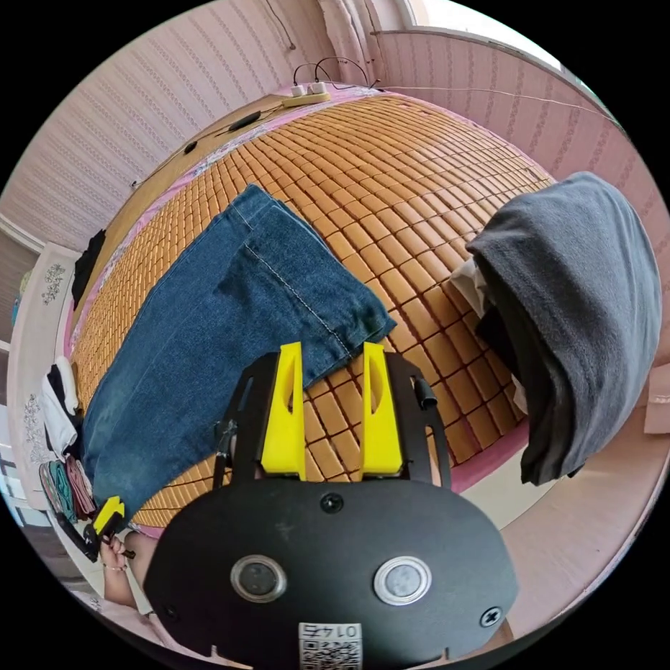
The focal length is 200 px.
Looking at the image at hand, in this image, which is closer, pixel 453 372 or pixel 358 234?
pixel 453 372

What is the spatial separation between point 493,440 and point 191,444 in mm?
351

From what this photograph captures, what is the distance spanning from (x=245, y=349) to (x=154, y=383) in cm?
19.6

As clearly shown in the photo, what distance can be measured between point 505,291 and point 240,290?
27.0 cm

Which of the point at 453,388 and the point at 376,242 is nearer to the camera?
the point at 453,388

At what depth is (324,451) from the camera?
175mm

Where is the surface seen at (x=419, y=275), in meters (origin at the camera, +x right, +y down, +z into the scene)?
(0.088, -0.063, 0.196)

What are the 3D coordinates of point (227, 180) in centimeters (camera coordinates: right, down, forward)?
(-24.6, -36.0, 35.1)

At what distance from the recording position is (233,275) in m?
0.247

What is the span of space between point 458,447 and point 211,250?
42.3 centimetres

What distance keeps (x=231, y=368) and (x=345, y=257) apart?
0.606 ft

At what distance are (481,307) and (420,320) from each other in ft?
0.199

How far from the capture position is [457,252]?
0.194 metres

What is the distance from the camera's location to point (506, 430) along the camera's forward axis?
0.139m

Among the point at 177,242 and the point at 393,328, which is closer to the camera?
the point at 393,328

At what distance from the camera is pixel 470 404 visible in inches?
6.12

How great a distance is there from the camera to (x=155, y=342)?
0.261 metres

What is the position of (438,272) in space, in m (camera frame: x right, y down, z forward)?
(0.109, -0.067, 0.192)

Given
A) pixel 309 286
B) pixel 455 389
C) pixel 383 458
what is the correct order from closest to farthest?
pixel 383 458, pixel 455 389, pixel 309 286

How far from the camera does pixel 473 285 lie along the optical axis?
162mm

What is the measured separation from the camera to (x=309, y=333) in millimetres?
204

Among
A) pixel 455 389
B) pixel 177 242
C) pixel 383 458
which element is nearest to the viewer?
pixel 383 458

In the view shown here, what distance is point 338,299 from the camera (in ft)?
0.670
